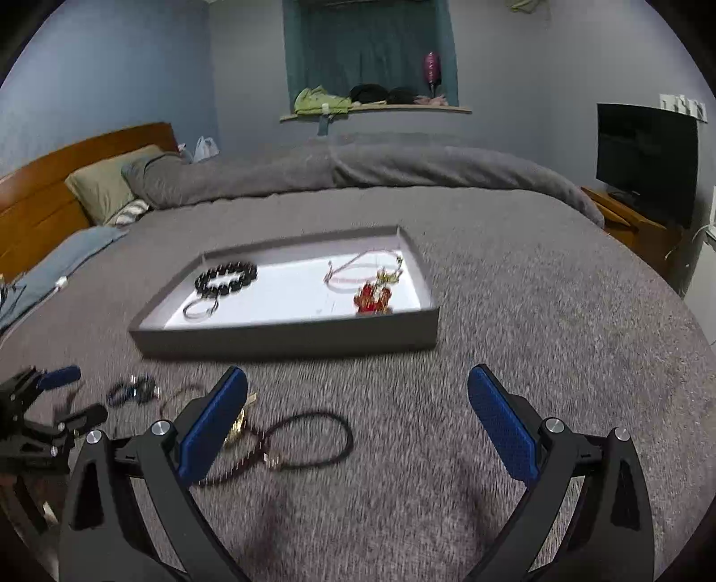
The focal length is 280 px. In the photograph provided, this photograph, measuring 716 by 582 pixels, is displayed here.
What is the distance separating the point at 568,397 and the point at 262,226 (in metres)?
0.568

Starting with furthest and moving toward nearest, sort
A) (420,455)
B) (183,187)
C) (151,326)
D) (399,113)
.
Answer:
(399,113), (183,187), (151,326), (420,455)

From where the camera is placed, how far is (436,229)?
422 millimetres

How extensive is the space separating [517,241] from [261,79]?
2560 millimetres

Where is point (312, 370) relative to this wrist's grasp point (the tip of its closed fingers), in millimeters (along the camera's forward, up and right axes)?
(69, -21, -32)

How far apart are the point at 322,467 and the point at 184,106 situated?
2.575 m

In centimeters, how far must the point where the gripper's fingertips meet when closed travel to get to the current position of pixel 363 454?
6.1

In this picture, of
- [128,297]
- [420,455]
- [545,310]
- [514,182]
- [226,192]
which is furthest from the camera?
[226,192]

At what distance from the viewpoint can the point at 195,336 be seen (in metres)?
0.200

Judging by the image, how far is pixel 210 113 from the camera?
187.1 cm

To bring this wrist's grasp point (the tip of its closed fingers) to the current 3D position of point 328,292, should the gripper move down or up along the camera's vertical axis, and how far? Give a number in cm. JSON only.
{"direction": "up", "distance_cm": 3.8}

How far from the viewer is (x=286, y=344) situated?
0.203 meters

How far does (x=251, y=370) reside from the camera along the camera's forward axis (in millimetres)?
202

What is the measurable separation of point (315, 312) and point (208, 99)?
271.0cm

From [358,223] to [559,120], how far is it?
7.427 ft

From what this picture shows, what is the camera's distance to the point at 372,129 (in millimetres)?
2010

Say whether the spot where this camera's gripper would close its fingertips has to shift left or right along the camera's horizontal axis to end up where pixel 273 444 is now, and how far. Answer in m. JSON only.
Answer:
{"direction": "left", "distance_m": 0.052}

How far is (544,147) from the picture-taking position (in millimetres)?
1745

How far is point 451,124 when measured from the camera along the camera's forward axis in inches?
73.62

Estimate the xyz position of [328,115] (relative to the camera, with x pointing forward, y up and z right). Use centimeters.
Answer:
(194.8, 148.5, -21.5)

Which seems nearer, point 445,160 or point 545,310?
point 545,310

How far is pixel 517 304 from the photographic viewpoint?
232 millimetres

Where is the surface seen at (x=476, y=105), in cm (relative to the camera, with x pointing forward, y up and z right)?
(172.1, 155.2, 100.5)

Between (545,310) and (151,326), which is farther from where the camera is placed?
(151,326)

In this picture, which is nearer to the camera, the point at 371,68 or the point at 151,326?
the point at 151,326

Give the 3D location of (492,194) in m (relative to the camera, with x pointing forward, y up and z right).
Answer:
(0.596, 0.249, 0.343)

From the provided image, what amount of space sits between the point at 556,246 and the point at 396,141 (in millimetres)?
975
